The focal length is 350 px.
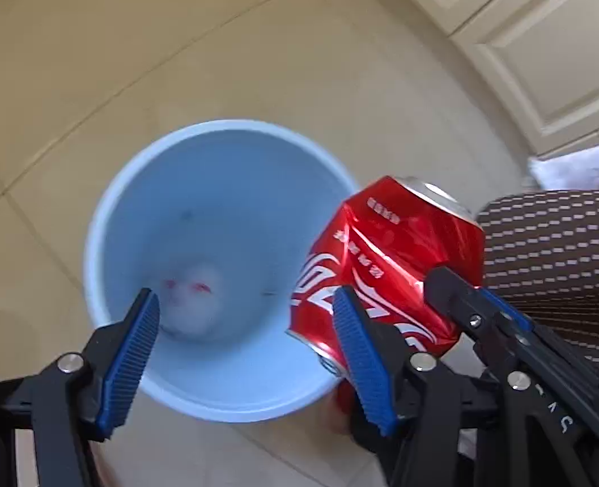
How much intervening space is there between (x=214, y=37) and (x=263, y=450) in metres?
0.74

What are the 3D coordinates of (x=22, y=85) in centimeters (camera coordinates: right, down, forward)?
(-46.4, -26.2, 40.6)

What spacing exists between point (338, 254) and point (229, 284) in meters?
0.34

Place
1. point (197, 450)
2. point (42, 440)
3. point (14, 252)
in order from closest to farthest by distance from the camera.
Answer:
point (42, 440) < point (14, 252) < point (197, 450)

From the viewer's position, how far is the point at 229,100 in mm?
555

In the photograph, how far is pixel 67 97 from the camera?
440 millimetres

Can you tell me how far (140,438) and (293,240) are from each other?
1.246 feet

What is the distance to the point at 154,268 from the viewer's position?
0.44m

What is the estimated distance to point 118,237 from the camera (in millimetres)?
259

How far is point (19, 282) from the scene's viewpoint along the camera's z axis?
1.273 feet

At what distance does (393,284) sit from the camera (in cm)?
15.8

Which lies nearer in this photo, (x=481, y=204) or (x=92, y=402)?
(x=92, y=402)

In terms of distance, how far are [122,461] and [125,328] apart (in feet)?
1.66

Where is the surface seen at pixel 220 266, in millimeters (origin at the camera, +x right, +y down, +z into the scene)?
(-110, 32, 477)

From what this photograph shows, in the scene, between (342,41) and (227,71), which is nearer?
(227,71)

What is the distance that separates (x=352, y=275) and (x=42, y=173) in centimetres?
49.8

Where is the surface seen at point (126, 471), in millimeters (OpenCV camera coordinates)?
(-250, 372, 413)

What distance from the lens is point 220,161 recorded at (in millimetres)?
333

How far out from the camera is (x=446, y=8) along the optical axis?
65.9 cm

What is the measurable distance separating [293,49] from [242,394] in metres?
0.63

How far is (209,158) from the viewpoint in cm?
31.7

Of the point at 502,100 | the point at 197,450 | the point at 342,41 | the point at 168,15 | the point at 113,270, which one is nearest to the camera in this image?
the point at 113,270

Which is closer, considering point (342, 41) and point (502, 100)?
point (342, 41)
